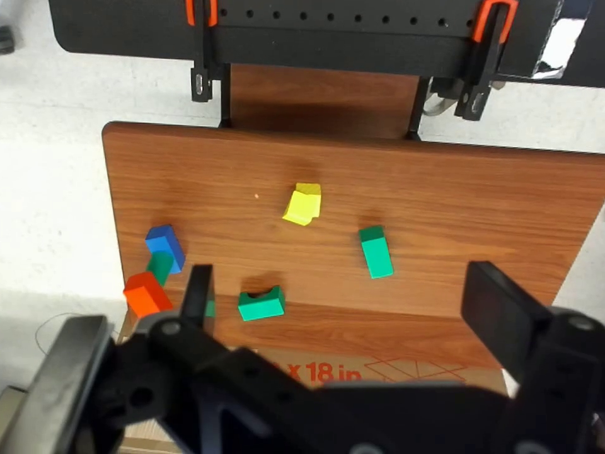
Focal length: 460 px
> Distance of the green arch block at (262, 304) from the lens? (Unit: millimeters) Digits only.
631
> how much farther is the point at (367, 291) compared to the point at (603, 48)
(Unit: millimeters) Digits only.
191
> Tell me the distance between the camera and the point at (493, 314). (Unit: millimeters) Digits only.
149
